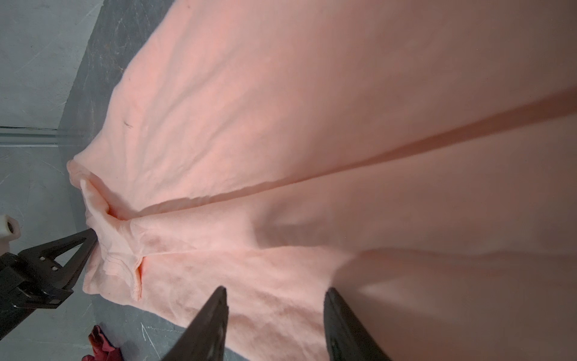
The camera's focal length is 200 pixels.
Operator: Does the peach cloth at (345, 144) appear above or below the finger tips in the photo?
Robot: above
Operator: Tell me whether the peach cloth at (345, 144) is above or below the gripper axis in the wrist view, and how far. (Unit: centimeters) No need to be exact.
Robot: up 6
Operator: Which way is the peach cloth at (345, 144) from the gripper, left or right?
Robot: right
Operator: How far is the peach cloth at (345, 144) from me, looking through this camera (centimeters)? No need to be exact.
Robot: 9
